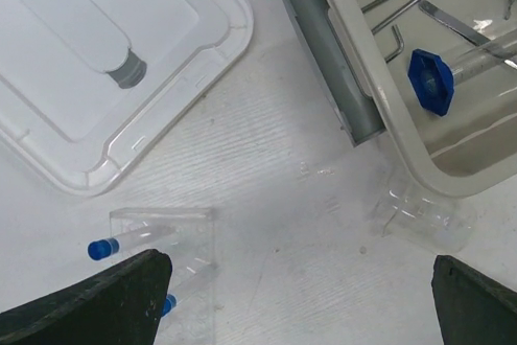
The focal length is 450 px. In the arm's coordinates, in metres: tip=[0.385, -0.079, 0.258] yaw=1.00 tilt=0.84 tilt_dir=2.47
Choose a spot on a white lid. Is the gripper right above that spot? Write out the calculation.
White lid: pixel (9, 92)
Where the gripper would land: (279, 215)
Gap right in the image ≈ -0.219 m
Gap up in the image ≈ 0.099 m
Image right, in the arm's axes = (cos(yaw), sin(yaw)) = (cos(1.00), sin(1.00)) = (0.540, 0.841)
Image up, in the arm's axes = (-sin(yaw), cos(yaw)) = (-0.841, 0.540)
Move = gap right × image right + gap up × image up = -0.219 × (0.540, 0.841) + 0.099 × (-0.841, 0.540) = (-0.202, -0.131) m
Goal = tip + move = (0.385, -0.079) + (-0.202, -0.131) = (0.183, -0.210) m
Distance to move = √((-0.202)² + (-0.131)²) = 0.241 m
Lined up (within 0.02 m)? 0.241 ≥ 0.02, so no
